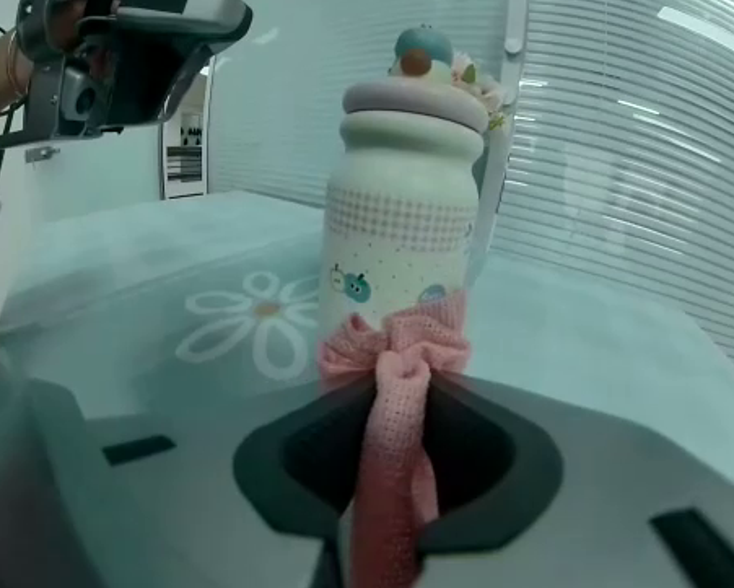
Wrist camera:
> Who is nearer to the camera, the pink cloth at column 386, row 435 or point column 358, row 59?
the pink cloth at column 386, row 435
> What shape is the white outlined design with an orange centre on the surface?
Flower
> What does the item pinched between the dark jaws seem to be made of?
Soft knitted fabric
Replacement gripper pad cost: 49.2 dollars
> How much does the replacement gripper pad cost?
The replacement gripper pad costs 49.2 dollars.
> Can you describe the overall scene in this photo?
A gripper in the foreground holds a piece of cloth in front of a pale, decorated container standing on a light-coloured surface. Another dark device reaches in from the upper left, with a hand beside it. Behind are glass panels and horizontal blinds.
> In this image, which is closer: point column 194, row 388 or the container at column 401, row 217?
the container at column 401, row 217
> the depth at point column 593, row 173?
27.4 centimeters
